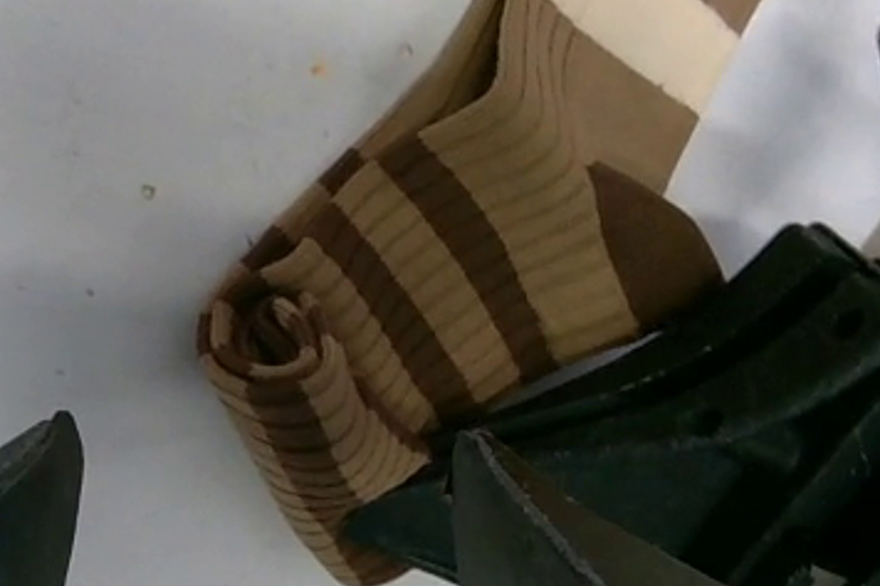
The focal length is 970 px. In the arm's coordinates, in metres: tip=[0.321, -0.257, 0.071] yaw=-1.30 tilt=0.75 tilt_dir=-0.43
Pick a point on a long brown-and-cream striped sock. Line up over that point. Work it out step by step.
Long brown-and-cream striped sock: pixel (495, 238)
Going straight down, the gripper lands at: (125, 333)
Error right in the picture: about 0.081 m
Error up in the picture: about 0.015 m
Picture right, in the arm's axes = (cos(yaw), sin(yaw)) = (cos(-1.30), sin(-1.30)) = (0.267, -0.964)
Picture up, in the arm's axes = (-sin(yaw), cos(yaw)) = (0.964, 0.267)
Move = error right * picture right + error up * picture up = 0.081 * (0.267, -0.964) + 0.015 * (0.964, 0.267) = (0.036, -0.074) m
Goal = tip + move = (0.321, -0.257) + (0.036, -0.074) = (0.357, -0.331) m
Distance to move = sqrt(0.036^2 + (-0.074)^2) = 0.082 m
Lined up before the move (within 0.02 m)? 0.082 >= 0.02, so no
